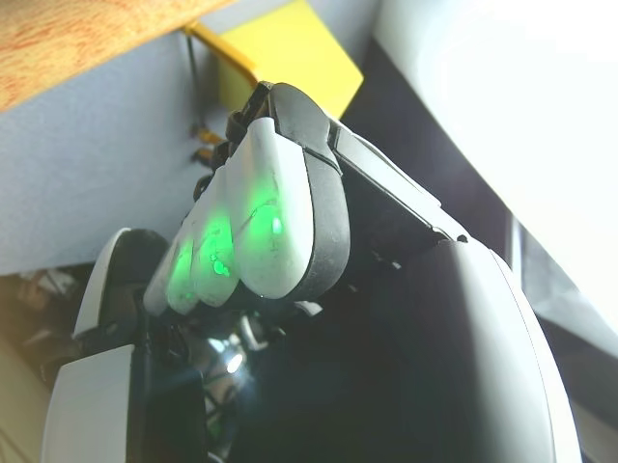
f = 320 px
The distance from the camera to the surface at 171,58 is 282 mm.
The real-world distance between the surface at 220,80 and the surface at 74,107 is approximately 154 mm.
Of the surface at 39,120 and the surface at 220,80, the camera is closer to the surface at 39,120.
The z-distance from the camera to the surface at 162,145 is 400 mm.
